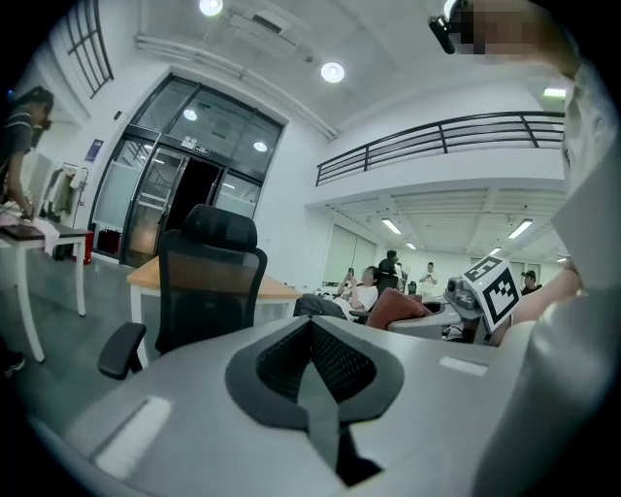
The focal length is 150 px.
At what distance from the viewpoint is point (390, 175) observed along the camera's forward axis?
2.159 metres

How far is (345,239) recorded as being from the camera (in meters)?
5.034

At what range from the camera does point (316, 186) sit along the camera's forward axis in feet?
12.007

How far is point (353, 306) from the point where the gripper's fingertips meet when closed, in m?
1.461

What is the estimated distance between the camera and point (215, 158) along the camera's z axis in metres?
2.548

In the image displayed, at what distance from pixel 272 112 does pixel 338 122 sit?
1872 mm

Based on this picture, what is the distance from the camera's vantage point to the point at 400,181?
6.608 ft

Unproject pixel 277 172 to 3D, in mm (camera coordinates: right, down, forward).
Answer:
(-776, -1767, 3252)

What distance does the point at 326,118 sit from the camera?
3.431 metres

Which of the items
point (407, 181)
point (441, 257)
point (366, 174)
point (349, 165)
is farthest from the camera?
point (441, 257)

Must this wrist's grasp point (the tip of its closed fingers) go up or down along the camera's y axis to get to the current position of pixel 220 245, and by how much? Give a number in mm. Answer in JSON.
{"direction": "up", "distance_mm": 59}

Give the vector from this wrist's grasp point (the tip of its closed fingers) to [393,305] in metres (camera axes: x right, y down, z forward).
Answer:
(0.115, 0.034, 0.083)

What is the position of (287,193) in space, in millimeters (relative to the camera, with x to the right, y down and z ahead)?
(-558, -1288, 3458)

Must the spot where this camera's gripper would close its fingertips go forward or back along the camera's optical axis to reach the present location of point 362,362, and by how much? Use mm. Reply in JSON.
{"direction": "back", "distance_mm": 54}

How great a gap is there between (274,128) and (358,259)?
520.4cm

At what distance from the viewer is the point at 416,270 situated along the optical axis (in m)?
4.778

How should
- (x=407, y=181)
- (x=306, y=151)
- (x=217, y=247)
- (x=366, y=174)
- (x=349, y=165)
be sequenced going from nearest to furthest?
(x=217, y=247)
(x=407, y=181)
(x=366, y=174)
(x=349, y=165)
(x=306, y=151)

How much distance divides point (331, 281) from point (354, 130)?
4.503 metres

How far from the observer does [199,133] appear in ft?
7.377

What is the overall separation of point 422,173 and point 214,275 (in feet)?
8.823

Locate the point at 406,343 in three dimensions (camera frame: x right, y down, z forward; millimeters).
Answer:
(48, 49, 58)

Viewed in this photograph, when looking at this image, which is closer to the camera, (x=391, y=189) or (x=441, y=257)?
(x=391, y=189)

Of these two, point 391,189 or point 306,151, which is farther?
point 306,151

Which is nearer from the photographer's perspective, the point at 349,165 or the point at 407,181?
the point at 407,181

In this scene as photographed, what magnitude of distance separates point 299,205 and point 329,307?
114.15 inches

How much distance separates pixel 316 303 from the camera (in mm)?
1327

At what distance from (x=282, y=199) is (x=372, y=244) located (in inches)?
166.71
